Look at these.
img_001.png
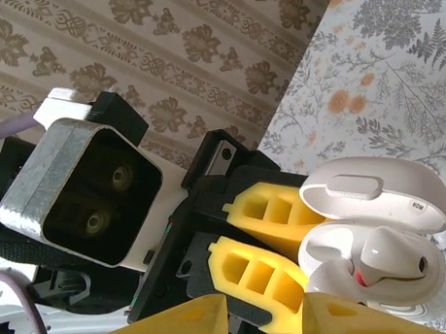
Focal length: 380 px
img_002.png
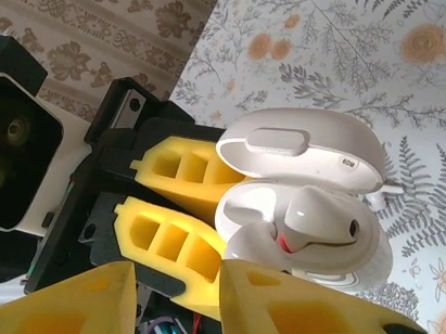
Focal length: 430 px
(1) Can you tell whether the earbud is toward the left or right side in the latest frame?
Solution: right
